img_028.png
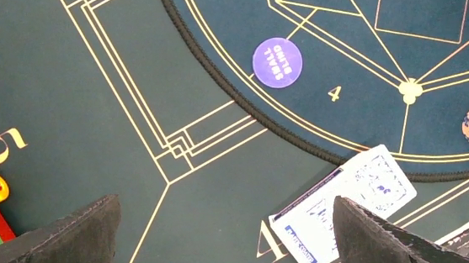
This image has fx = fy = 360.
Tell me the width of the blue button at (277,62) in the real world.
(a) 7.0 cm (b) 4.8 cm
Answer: b
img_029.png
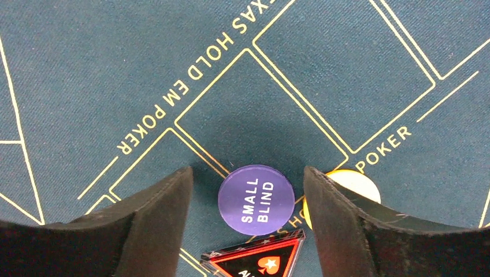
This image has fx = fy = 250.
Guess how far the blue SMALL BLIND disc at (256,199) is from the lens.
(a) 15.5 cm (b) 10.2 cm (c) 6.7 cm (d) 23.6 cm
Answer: a
